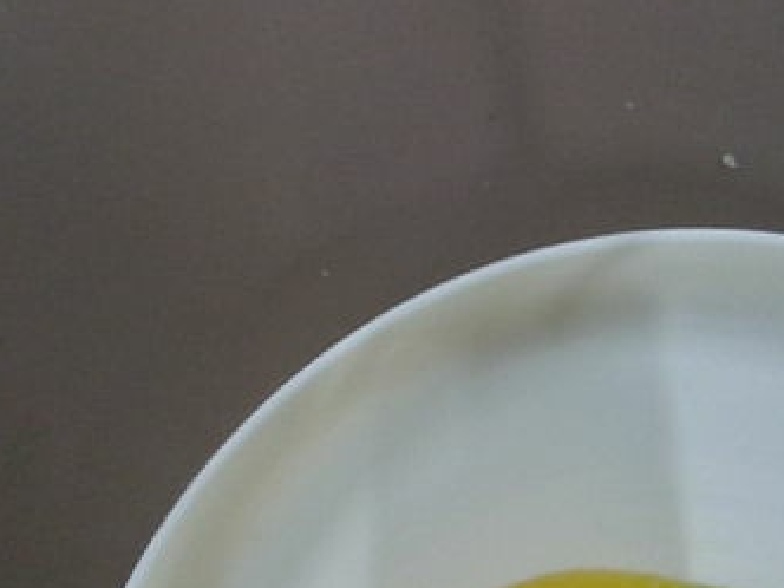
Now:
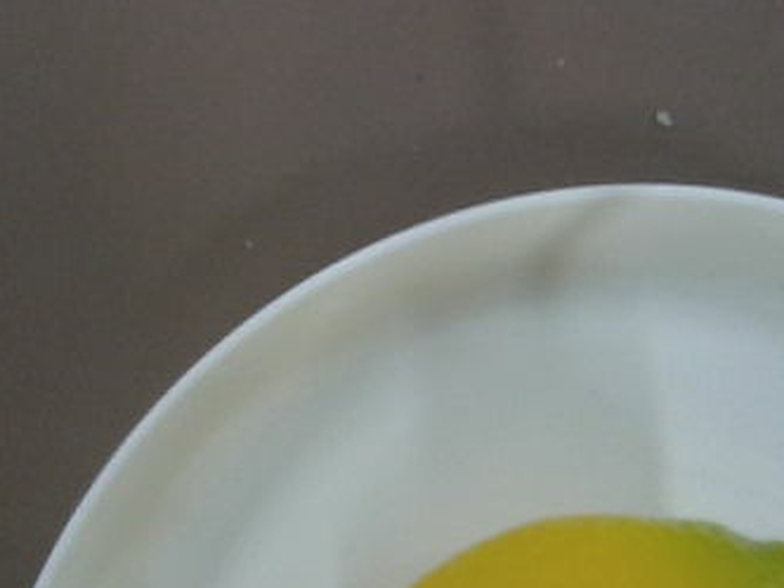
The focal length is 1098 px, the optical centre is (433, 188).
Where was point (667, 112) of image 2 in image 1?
[732, 154]
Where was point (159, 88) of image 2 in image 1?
[240, 123]
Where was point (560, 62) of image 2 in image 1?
[627, 106]
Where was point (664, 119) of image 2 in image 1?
[730, 161]
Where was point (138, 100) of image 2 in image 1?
[219, 134]
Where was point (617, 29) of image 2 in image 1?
[683, 75]
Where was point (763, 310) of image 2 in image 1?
out of view
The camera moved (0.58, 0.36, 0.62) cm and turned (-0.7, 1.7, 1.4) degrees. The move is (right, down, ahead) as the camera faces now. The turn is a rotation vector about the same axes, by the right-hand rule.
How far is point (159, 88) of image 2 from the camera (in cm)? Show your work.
In image 1: (240, 123)
Lens distortion: small
Corrected for the turn = (240, 123) rotated by (0.7, -1.7, -1.4) degrees = (204, 114)
Parallax in x = 204 - 159 = 45 px
Pixels from centre = 204 - 433 = -229 px
Depth = (focal length * move right - pixels from centre * move ahead) / parallax = (1098 * 0.58 - (-229) * 0.62) / 45 = (636.84 - (-141.98)) / 45 = 778.82 / 45 = 17.3 cm
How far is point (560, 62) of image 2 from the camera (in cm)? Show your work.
In image 1: (627, 106)
Lens distortion: small
Corrected for the turn = (627, 106) rotated by (0.7, -1.7, -1.4) degrees = (592, 89)
Parallax in x = 592 - 560 = 32 px
Pixels from centre = 592 - 433 = 159 px
Depth = (focal length * move right - pixels from centre * move ahead) / parallax = (1098 * 0.58 - 159 * 0.62) / 32 = (636.84 - 98.58) / 32 = 538.26 / 32 = 16.8 cm
